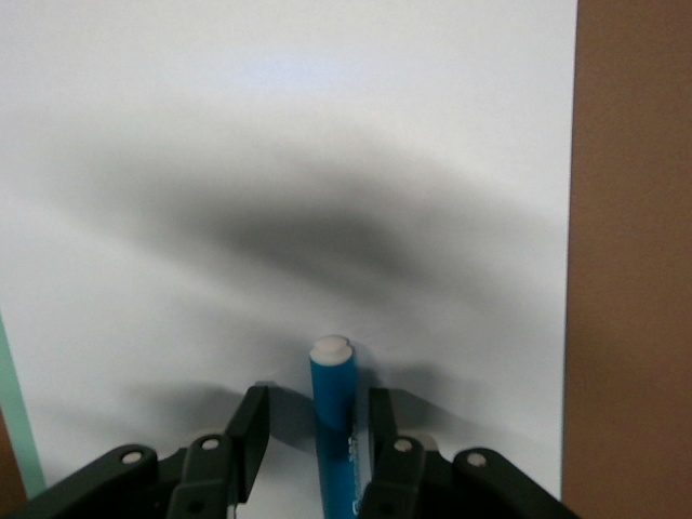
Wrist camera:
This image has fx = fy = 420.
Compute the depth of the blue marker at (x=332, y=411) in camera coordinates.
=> Somewhere near 14.9 cm.
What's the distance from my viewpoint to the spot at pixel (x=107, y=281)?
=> 15.3 cm from the camera.
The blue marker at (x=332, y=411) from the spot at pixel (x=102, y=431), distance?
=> That's roughly 9.6 cm.
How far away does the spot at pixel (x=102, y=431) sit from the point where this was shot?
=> Estimated at 16.6 cm.
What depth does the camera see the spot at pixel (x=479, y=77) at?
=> Maybe 13.8 cm.
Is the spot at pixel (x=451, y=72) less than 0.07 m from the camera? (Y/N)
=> N
